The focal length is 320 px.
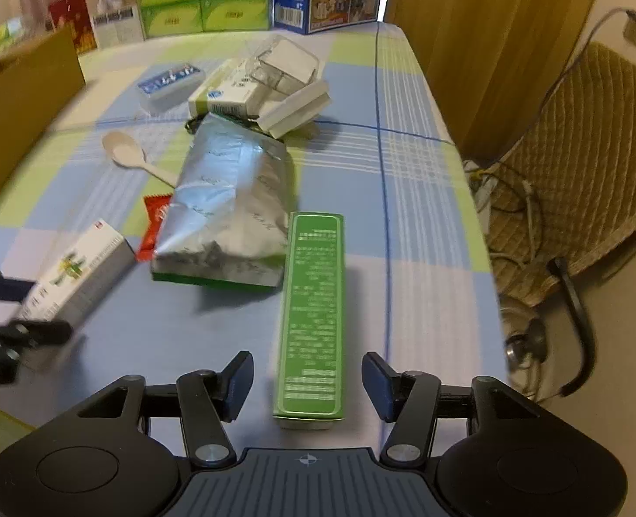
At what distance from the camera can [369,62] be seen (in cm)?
43.8

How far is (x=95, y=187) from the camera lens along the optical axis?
0.887ft

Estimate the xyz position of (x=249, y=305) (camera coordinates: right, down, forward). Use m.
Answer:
(-0.046, 0.032, 0.214)

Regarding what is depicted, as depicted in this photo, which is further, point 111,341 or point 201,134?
point 201,134

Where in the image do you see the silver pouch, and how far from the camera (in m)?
(227,209), 0.197 m

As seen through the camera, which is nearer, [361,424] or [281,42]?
[361,424]

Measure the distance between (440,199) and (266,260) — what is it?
0.176 m

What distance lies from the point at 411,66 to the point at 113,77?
19.27 inches

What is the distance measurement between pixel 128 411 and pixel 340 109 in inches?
14.34

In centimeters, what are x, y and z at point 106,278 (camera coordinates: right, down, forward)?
(-15.7, 1.3, 20.6)

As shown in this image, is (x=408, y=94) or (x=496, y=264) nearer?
(x=408, y=94)

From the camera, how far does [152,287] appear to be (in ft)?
0.704

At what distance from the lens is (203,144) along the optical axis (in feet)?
0.774

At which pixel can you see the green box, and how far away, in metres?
[314, 309], 0.148 metres

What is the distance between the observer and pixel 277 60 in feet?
1.051

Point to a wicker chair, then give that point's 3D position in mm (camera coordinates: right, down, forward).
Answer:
(570, 152), at (552, -241, 527)

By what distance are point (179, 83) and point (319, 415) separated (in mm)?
388

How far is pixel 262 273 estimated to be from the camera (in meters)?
0.203

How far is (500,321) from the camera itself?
0.719 ft

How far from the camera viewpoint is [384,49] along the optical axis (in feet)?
1.564
